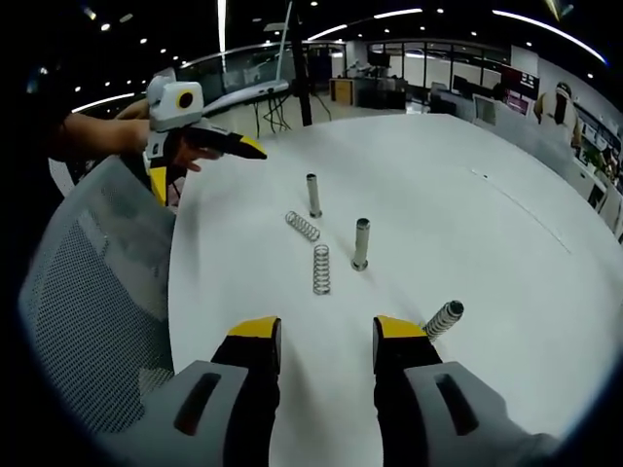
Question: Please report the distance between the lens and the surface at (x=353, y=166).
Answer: 14.6 in

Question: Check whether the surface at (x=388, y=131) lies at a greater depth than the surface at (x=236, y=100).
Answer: Yes

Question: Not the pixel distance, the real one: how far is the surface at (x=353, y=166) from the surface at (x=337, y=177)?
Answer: 2.1 in

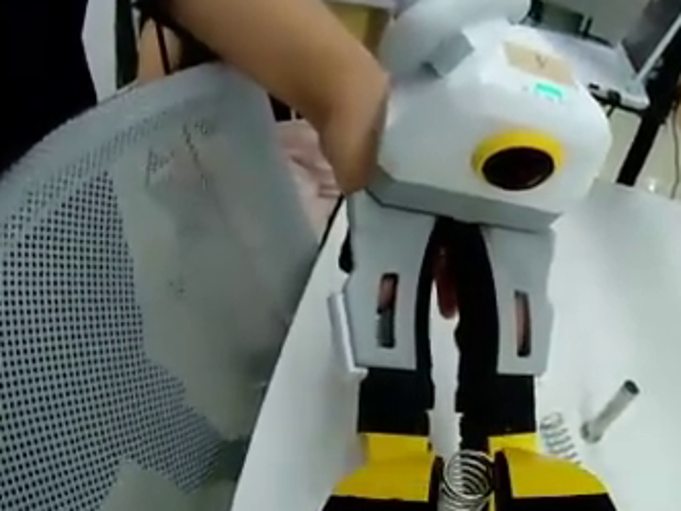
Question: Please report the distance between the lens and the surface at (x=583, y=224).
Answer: 17.6 in

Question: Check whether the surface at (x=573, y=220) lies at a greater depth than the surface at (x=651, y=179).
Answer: No

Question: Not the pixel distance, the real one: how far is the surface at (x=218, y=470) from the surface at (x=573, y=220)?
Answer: 17.5 in

